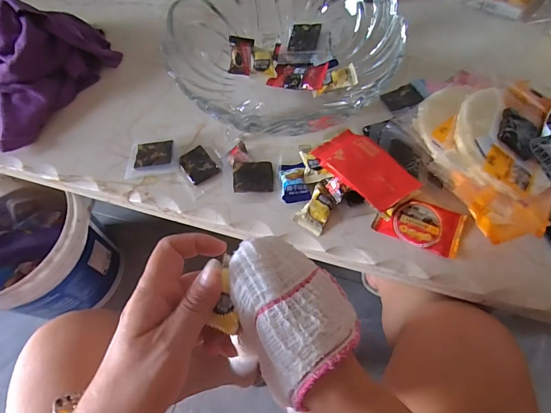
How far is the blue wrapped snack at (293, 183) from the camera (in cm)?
38.7
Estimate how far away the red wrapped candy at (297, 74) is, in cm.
41.7
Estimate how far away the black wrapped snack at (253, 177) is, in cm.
39.0
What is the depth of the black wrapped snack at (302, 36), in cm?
42.5
